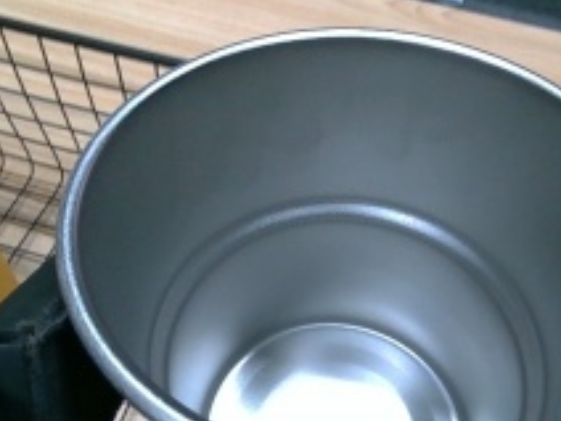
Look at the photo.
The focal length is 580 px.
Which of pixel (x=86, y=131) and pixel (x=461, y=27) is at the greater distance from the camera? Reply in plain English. Probably pixel (x=461, y=27).
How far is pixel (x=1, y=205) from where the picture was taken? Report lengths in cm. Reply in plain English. Around 23 cm.
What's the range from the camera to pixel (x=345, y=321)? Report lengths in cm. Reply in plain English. The depth is 13 cm.
